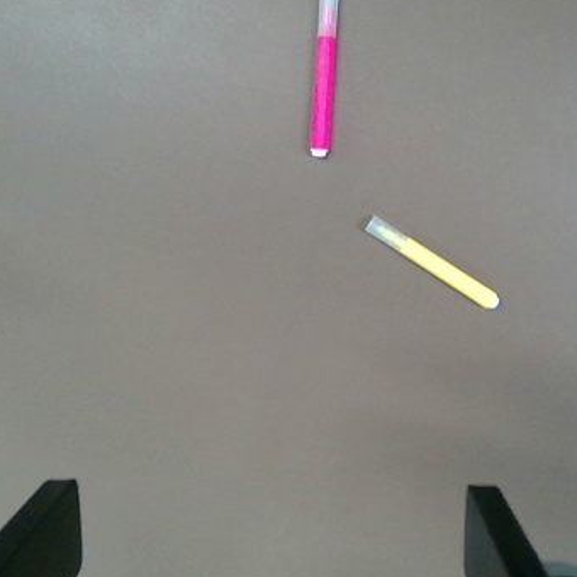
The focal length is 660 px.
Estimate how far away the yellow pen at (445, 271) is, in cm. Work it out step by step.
Actual size ≈ 13.4 cm
Edges: (369, 222), (497, 305)
Apparent size = √((497 − 369)² + (305 − 222)²) = 153 px
Depth = focal length × actual size / apparent size = 660 × 13.4 / 153 = 57.8 cm
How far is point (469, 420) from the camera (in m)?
0.60
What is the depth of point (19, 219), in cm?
58.4
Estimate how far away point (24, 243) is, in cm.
58.7
